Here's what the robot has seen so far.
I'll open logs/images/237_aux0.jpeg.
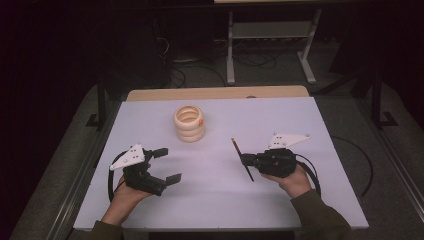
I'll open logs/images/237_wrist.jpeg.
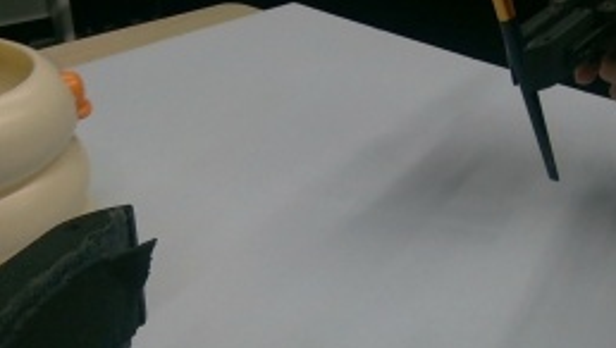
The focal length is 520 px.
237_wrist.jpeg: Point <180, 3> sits 1642 mm from the camera.
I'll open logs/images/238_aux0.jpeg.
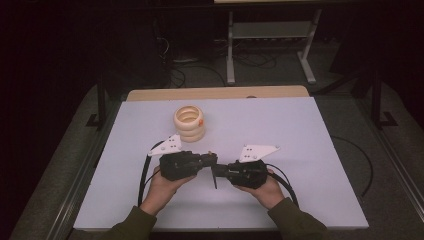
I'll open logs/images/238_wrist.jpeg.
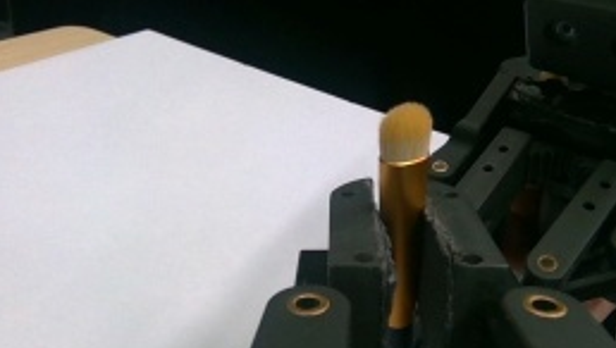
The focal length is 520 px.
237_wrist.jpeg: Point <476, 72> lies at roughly 543 mm from the camera.
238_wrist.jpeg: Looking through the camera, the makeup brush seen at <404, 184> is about 91 mm away.
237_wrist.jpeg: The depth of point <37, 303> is 63 mm.
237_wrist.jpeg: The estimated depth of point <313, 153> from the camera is 379 mm.
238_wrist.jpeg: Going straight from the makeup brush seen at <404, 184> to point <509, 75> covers 112 mm.
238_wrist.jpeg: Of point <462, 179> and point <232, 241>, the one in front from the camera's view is point <462, 179>.
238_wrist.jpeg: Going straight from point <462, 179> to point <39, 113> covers 360 mm.
